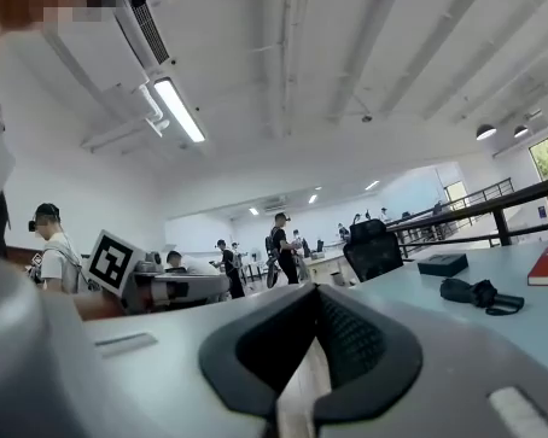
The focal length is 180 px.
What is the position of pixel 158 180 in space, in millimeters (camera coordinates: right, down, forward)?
(-2648, -796, 3929)

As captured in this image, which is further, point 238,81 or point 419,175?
point 419,175

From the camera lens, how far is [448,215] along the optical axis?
0.99 meters

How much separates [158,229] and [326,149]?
394.8cm

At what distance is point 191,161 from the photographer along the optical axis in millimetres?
3940

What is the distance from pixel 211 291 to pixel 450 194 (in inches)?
239.21

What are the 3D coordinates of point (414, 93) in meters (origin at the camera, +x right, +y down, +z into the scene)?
(3.126, -2.894, 2.751)

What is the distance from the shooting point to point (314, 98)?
2.94m

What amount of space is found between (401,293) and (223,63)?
10.038ft

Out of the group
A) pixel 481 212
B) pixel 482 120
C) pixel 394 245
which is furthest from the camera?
pixel 482 120

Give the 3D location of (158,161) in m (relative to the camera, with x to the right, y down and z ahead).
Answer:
(-2.530, -1.155, 3.654)

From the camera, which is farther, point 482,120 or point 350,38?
point 482,120

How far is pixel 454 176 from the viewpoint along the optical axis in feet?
11.55

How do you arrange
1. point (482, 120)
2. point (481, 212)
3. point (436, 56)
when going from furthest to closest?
point (482, 120) → point (436, 56) → point (481, 212)

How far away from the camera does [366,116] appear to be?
8.436 feet

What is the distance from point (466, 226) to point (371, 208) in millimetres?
2882

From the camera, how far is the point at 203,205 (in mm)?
3809

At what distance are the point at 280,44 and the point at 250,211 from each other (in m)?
4.18

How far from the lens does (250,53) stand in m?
1.88

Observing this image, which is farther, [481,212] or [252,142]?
[252,142]

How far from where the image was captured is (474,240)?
2.562 feet

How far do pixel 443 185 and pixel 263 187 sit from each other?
5.04 metres

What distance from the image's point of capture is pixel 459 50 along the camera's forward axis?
1.38 metres
